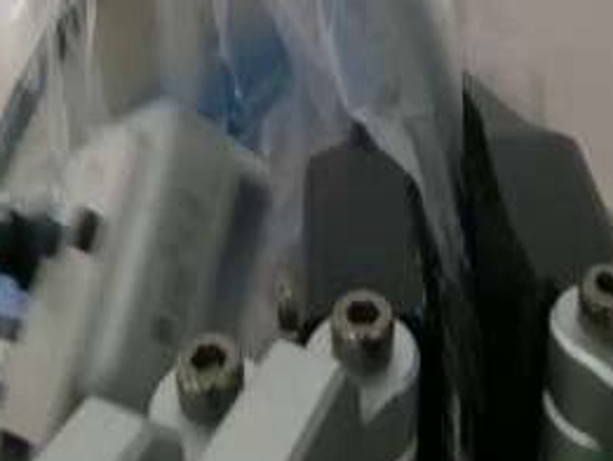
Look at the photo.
(1) what depth is the spot at x=567, y=382 at
I need it in centimetres. Leave out the unit.
Solution: 8.5
(2) From where the camera stands, is the spot at x=283, y=24 or the spot at x=581, y=107 closer?
Solution: spot at x=283, y=24
(3) Figure out whether the spot at x=517, y=288 or the spot at x=102, y=337 is nearer the camera.
Solution: spot at x=517, y=288
(4) the depth at the spot at x=177, y=321 in centimetres? Leave out the unit.
Solution: 13.3
(5) Tell me the distance from the viewpoint to the spot at x=167, y=222. I need it in centimetres. Leave out the unit.
Solution: 13.0
(6) How far from the spot at x=177, y=321 is the spot at x=517, y=288 in centimetres? Leave out the unit.
Solution: 6.4
